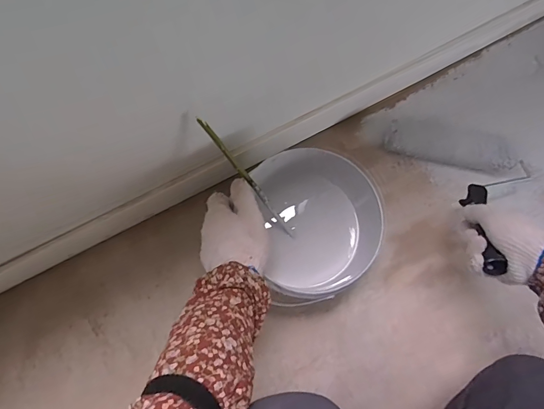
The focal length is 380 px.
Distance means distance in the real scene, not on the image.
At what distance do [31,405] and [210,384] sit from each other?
0.479 meters

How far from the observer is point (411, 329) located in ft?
2.107

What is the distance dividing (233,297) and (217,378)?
0.099 meters

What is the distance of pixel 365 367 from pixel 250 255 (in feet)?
1.080

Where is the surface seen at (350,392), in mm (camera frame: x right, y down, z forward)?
(127, 305, 608)

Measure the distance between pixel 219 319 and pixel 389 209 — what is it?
0.423 meters

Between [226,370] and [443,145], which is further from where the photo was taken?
[443,145]

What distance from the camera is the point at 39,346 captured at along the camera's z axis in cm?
61.4

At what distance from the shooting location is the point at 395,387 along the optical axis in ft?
2.021

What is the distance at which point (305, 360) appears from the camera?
2.049ft

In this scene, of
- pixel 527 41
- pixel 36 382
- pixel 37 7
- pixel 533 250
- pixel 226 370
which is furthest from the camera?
pixel 527 41

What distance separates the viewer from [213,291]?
1.295 feet

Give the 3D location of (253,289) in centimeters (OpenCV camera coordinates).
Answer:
(-2.0, 9.3, 40.9)

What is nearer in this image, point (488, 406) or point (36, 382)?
point (488, 406)

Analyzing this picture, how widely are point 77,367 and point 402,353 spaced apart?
21.20 inches

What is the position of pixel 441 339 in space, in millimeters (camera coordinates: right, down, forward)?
(285, 228, 639)

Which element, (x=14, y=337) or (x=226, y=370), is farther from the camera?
(x=14, y=337)

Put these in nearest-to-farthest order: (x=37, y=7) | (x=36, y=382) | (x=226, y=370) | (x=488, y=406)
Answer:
(x=226, y=370)
(x=488, y=406)
(x=36, y=382)
(x=37, y=7)

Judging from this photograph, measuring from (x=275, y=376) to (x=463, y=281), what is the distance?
35.7cm

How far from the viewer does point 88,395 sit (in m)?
0.588

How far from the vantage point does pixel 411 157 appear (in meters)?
0.690

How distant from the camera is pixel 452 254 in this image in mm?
658

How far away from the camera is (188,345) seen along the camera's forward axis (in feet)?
1.054
